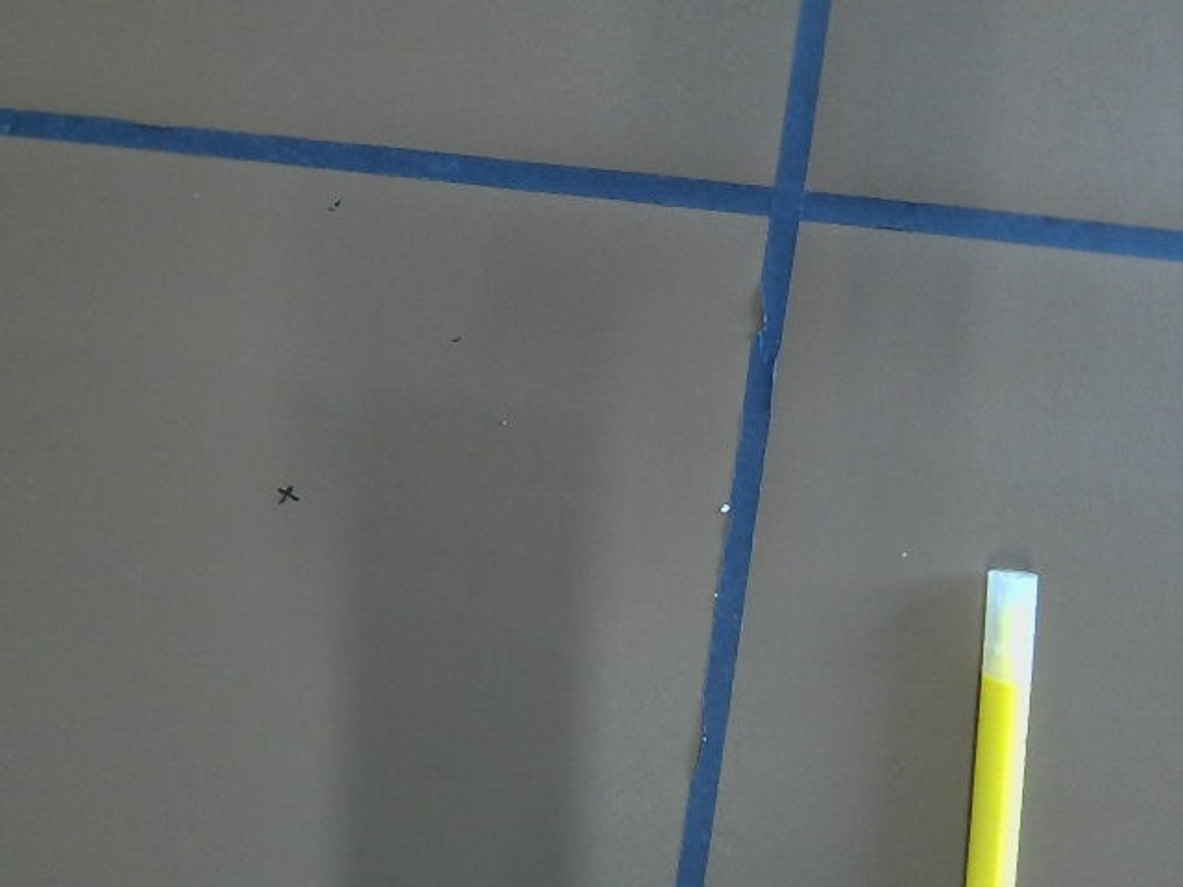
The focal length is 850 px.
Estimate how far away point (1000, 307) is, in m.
0.29
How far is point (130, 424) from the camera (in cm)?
31.9
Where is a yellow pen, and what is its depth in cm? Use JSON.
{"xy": [1008, 645], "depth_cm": 29.4}
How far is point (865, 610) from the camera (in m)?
0.30
